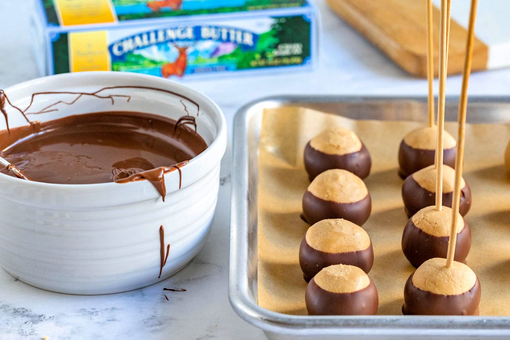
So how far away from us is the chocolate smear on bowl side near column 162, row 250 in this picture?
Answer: 38.0 cm
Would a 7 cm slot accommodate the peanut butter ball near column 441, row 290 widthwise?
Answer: yes
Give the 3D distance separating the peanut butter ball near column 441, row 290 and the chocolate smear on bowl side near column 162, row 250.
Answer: 11.3 cm
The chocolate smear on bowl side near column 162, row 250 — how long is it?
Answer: 2.1 cm
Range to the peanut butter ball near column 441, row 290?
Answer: 36.2 cm
